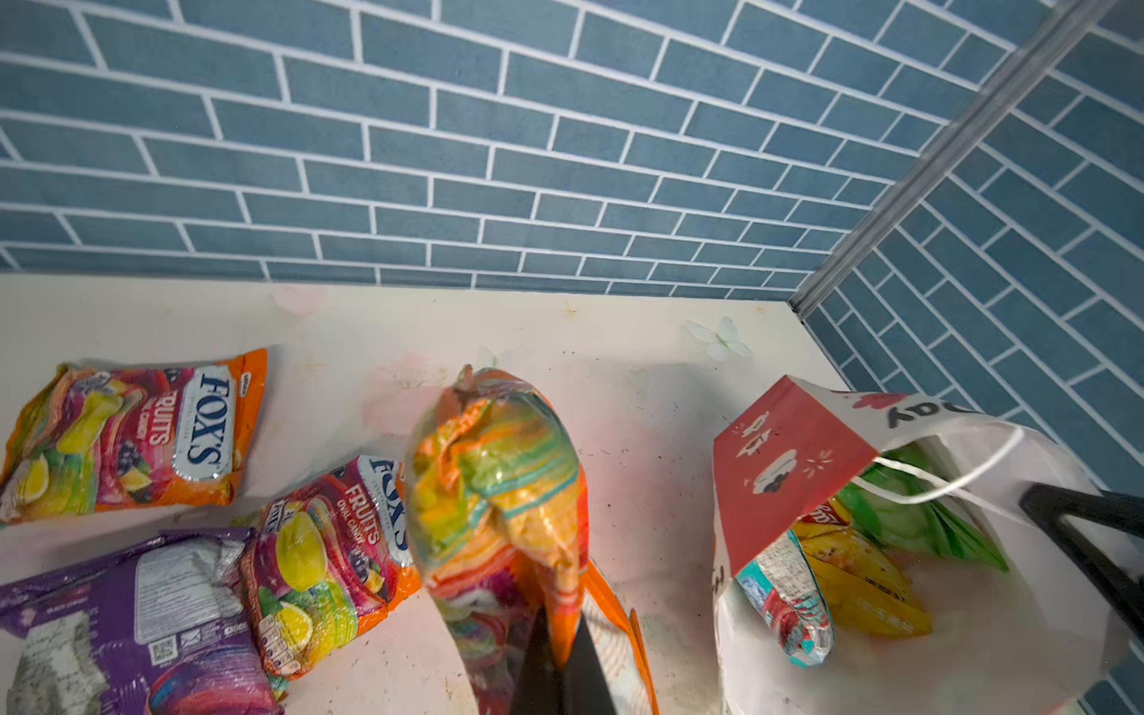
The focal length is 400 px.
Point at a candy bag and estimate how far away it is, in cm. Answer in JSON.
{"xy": [128, 438], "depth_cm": 29.7}
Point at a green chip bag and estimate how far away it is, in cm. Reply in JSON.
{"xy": [927, 527], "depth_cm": 32.9}
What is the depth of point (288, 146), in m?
0.385
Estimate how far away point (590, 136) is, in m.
0.448
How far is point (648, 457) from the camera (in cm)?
47.5
